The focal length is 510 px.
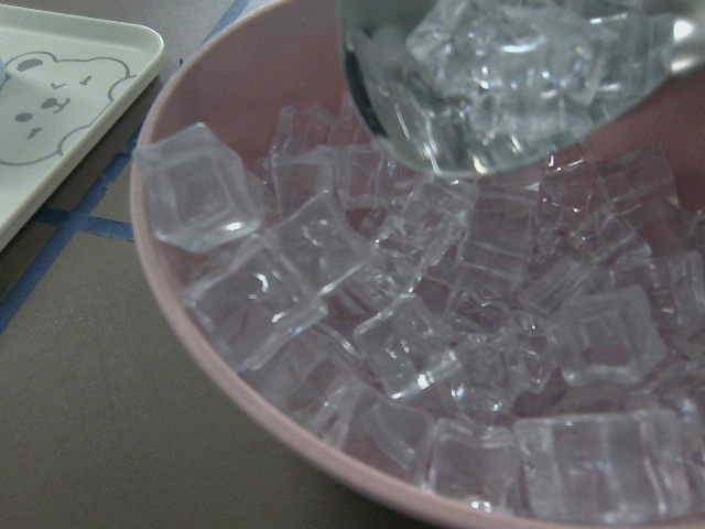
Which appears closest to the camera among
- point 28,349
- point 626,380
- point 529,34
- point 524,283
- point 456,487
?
point 456,487

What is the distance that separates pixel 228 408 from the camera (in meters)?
0.191

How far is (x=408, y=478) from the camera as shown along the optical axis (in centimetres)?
9.9

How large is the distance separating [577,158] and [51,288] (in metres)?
0.231

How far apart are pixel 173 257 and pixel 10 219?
0.142 m

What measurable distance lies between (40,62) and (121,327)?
218 mm

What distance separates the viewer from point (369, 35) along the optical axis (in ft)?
0.435

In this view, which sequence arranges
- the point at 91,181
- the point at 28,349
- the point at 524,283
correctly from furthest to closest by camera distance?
the point at 91,181 > the point at 28,349 > the point at 524,283

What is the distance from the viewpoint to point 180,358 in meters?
0.203

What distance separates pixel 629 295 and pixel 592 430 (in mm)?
88

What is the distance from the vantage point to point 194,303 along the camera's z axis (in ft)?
0.406

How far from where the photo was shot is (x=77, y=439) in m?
0.183

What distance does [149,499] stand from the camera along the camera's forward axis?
0.171 meters

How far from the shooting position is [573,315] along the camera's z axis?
16.7cm

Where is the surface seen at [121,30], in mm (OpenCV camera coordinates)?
(-151, -155, 333)

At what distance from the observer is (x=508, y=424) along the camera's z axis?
5.61 inches

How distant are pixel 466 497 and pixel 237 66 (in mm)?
163

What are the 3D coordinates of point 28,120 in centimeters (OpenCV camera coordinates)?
(-18.4, -8.3, 28.8)

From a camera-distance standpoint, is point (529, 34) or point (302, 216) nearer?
point (529, 34)

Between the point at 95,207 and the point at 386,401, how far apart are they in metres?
0.200

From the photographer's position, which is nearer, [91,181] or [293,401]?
[293,401]

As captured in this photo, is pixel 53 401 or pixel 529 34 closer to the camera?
pixel 529 34

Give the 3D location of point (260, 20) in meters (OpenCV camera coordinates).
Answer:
(-0.034, -0.091, 0.189)
